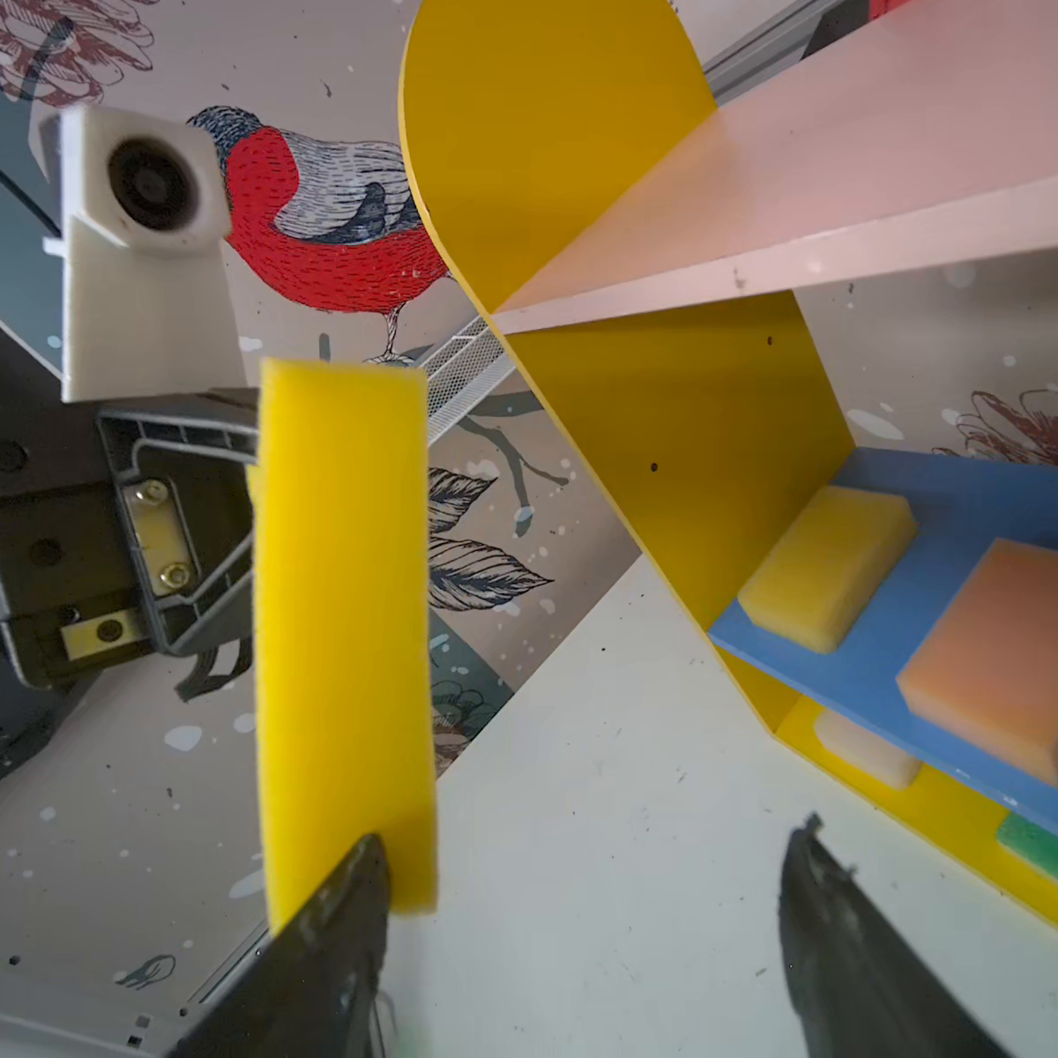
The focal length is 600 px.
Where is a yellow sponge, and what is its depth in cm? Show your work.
Pixel: (808, 592)
Edge pixels: (778, 634), (876, 492)
Span in the image = √((876 − 778)² + (634 − 492)²) = 173 px
True span ≈ 11.5 cm
Depth = focal length × true span / span in the image = 600 × 11.5 / 173 = 39.9 cm
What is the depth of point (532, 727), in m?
0.714
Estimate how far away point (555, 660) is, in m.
0.780
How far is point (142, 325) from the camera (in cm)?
17.4
